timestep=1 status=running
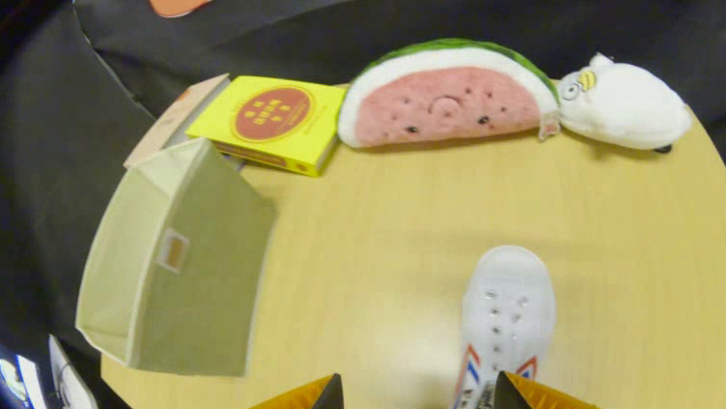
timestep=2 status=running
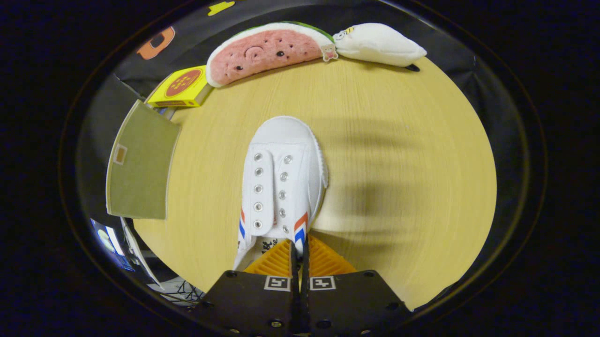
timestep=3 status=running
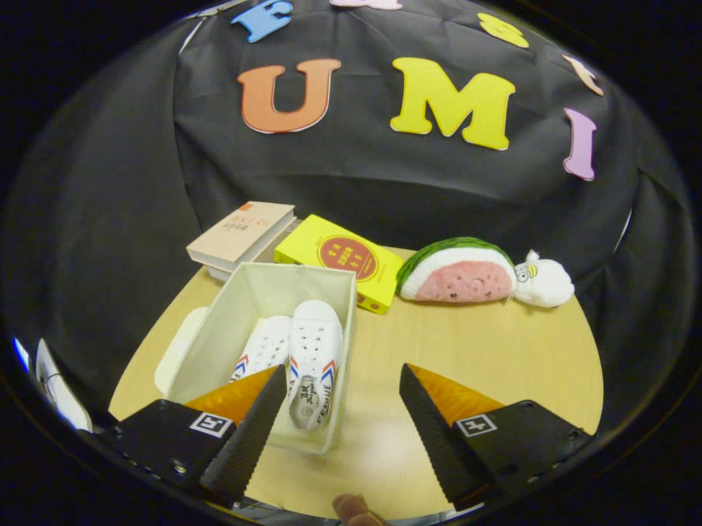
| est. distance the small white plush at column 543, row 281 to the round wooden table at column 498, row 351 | 230 mm |
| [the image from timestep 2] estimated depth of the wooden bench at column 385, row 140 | 166 mm |
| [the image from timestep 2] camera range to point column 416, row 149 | 153 mm |
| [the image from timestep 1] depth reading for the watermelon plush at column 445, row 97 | 337 mm |
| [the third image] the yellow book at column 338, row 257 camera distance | 489 mm |
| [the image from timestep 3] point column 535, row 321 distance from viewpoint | 433 mm |
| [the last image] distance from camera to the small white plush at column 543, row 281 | 422 mm |
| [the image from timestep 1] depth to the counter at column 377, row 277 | 325 mm |
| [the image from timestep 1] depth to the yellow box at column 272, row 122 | 463 mm |
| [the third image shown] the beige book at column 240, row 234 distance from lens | 484 mm |
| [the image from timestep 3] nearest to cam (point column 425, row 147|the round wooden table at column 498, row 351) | the round wooden table at column 498, row 351 |
